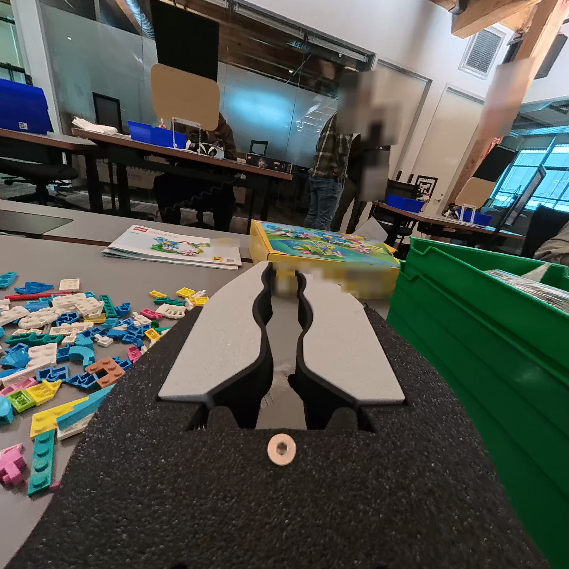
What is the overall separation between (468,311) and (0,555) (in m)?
0.276

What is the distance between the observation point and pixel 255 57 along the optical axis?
9.909 feet

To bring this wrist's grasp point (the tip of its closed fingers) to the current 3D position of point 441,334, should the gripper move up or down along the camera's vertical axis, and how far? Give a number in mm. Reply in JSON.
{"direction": "down", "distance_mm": 51}

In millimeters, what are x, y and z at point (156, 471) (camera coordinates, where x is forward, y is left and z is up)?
(46, 25, -36)

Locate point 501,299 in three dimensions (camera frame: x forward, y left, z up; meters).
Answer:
(0.153, -0.139, -0.010)

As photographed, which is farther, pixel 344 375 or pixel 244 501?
pixel 344 375

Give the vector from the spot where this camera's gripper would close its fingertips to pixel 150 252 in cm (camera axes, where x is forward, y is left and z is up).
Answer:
(22.8, 20.9, 4.0)

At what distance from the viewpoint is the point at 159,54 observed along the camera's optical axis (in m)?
1.163

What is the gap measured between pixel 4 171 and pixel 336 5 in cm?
386.5

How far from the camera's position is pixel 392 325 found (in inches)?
10.47

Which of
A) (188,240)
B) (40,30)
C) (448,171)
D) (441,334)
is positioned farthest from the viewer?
(448,171)

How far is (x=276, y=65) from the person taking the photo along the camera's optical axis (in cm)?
309.8

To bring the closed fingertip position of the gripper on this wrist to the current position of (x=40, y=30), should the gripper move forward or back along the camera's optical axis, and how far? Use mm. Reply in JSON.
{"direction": "forward", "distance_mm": 2337}

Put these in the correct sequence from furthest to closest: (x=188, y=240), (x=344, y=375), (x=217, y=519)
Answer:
1. (x=188, y=240)
2. (x=344, y=375)
3. (x=217, y=519)

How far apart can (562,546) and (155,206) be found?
3887 millimetres

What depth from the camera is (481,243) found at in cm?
228.3

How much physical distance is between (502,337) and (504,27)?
18.218 ft

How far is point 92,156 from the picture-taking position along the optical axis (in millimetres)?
1493

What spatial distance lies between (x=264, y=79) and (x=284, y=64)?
0.309 meters

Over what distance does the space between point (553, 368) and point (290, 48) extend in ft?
13.849

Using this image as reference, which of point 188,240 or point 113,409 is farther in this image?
point 188,240

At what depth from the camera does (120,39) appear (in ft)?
8.943

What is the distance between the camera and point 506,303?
15.0 centimetres

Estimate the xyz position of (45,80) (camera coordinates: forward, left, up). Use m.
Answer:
(2.648, 2.648, 2.267)

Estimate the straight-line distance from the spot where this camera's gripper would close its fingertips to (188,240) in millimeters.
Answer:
374

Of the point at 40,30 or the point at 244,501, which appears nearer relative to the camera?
the point at 244,501

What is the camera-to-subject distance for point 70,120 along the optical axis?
2.921 meters
